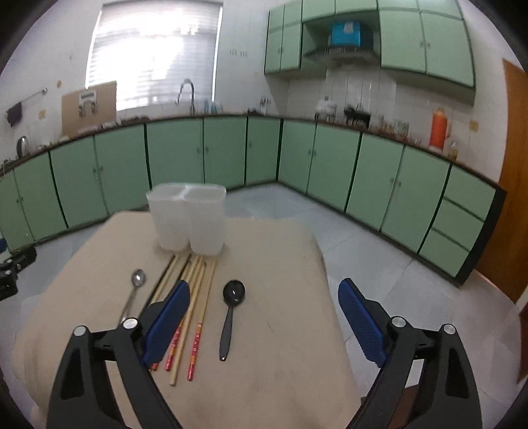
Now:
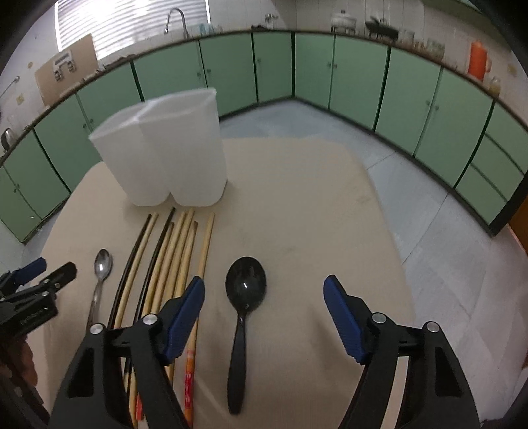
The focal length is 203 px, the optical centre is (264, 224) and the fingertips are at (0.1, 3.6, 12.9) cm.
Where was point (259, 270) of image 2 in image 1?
[242, 286]
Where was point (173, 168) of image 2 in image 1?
[197, 230]
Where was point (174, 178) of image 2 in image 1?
[195, 236]
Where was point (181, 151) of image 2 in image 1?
[206, 222]
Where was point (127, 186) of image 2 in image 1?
[163, 235]
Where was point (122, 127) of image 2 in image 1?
[174, 200]
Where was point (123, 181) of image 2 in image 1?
[160, 230]
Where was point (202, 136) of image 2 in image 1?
[218, 216]
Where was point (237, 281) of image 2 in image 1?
[229, 289]
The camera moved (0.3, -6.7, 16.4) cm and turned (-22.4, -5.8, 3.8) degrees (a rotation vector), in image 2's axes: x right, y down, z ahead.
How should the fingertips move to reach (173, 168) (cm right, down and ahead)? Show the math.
Same point in image 1: (197, 230)
Lens distortion: too large to triangulate
Estimated depth ≈ 19.3 cm
Right of the camera ≈ -9.5 cm
Down from the camera ≈ -5.9 cm
Offset = (right, down, depth) - fingertips = (-9.5, -5.9, 19.3) - (0.1, 3.6, 12.9) = (-9.6, -9.5, 6.4) cm
Would closing now pinch that exact spot? no
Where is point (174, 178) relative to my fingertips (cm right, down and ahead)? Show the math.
Same point in image 1: (195, 236)
Lens distortion: too large to triangulate
Estimated depth ≈ 20.8 cm
Right of the camera ≈ -10.1 cm
Down from the camera ≈ -5.2 cm
Offset = (right, down, depth) - fingertips = (-10.1, -5.2, 20.8) - (0.1, 3.6, 12.9) = (-10.2, -8.8, 7.9) cm
Would closing now pinch that exact spot? no
